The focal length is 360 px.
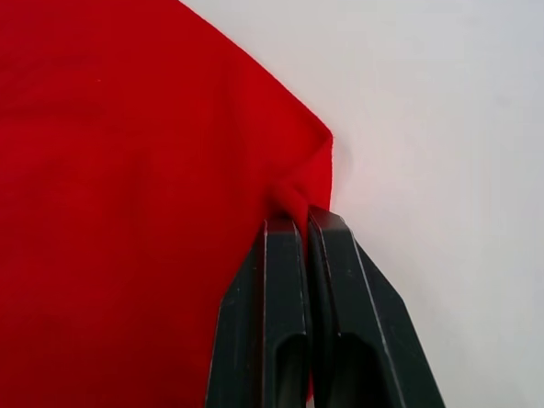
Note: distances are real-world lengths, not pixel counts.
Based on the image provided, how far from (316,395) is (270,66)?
0.108 m

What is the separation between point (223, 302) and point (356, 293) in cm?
2.3

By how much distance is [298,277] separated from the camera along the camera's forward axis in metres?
0.064

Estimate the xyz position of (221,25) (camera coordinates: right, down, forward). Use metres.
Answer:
(-0.021, -0.073, 0.145)

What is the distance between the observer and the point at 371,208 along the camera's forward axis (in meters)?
0.107

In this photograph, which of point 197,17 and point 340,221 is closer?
point 340,221

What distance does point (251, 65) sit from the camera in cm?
13.0

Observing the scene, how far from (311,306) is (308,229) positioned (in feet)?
0.057

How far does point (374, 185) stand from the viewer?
110 mm

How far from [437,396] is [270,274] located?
3.1 centimetres

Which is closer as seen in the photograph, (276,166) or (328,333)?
(328,333)

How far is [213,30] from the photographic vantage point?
0.145 meters

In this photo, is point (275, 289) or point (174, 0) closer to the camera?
point (275, 289)

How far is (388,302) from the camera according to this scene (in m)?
0.061

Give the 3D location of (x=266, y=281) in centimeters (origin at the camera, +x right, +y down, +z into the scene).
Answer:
(-0.1, 1.3, 6.2)

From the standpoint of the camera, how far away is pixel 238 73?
0.128 meters

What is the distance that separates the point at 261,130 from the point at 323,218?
4.5 centimetres

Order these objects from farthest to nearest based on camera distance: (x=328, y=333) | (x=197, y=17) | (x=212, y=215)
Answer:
(x=197, y=17), (x=212, y=215), (x=328, y=333)

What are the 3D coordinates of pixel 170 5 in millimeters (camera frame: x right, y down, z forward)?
(-44, -86, 154)

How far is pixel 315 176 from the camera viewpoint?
0.106 metres

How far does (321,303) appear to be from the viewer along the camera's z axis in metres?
0.064

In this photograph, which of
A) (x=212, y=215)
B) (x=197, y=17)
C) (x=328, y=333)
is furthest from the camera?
(x=197, y=17)

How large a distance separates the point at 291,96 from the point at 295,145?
0.022 meters
